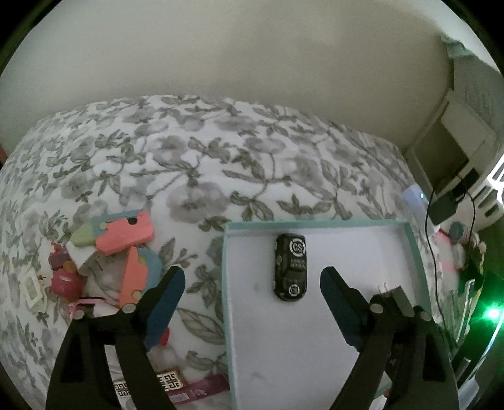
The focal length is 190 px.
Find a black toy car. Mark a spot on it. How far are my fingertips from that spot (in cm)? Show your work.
Where the fingertips would meet: pixel (251, 267), depth ≈ 13.1 cm
Black toy car: pixel (289, 284), depth ≈ 18.0 cm
Forward = object depth − fingertip depth = 18.0 − 13.1 = 4.9 cm
Right of the fingertips ≈ 3.8 cm
Down from the fingertips ≈ 3.1 cm
Total distance = √(forward² + right² + down²) = √(4.9² + 3.8² + 3.1²) = 6.9 cm
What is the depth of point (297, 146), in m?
0.317
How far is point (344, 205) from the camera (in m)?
0.271
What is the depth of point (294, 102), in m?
0.409
